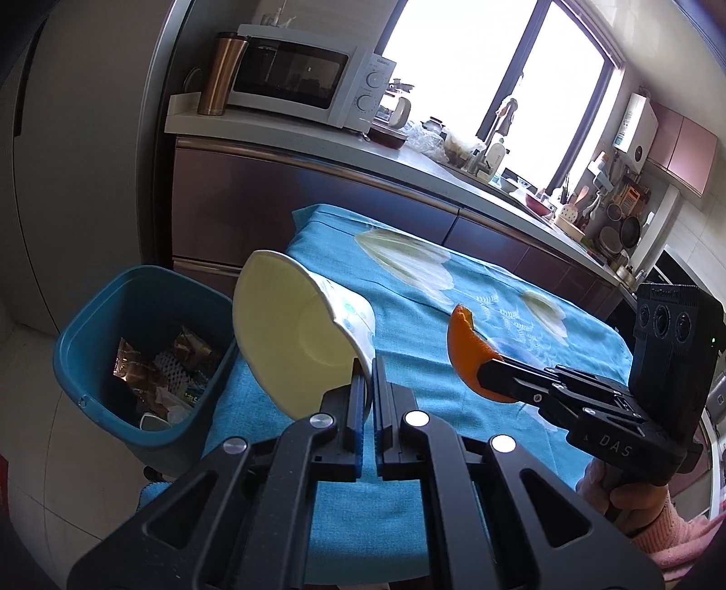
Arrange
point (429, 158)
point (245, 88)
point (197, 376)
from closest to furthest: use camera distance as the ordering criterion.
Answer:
point (197, 376)
point (245, 88)
point (429, 158)

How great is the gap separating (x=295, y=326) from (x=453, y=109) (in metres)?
1.367

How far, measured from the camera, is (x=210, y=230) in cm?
59.0

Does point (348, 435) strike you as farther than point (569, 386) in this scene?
No

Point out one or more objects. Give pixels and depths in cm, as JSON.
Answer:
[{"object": "counter", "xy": [484, 198], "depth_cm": 67.5}, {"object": "paper cup", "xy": [291, 336], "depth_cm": 14.4}, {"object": "blue bin", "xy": [136, 345], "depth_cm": 29.1}]

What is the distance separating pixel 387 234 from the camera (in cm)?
42.7

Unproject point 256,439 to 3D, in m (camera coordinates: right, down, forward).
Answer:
(-0.068, 0.090, 0.147)

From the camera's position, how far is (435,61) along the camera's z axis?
90.6cm

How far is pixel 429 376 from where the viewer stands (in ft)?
0.800

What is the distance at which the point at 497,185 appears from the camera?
122.5 cm

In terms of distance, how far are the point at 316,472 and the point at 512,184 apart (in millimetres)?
1529

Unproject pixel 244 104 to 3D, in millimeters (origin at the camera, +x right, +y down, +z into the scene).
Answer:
(-318, -496, 559)

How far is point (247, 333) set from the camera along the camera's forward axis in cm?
13.6

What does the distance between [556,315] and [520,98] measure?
132.5cm

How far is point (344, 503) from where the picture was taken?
13.6 centimetres

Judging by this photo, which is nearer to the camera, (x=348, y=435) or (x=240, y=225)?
(x=348, y=435)

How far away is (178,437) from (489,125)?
5.176ft

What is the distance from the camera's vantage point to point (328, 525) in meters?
0.121
